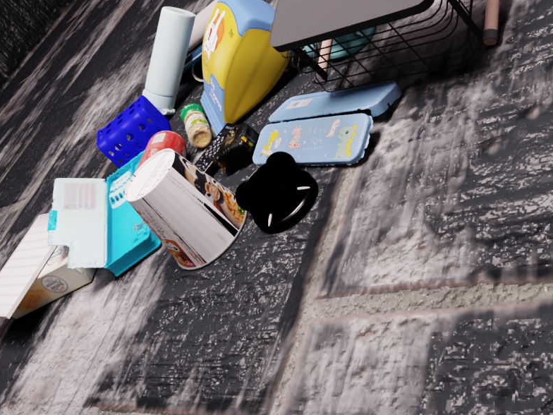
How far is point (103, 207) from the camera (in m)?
0.99
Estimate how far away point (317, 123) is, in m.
0.81
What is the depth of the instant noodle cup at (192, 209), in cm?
83.7
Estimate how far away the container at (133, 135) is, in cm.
121.1
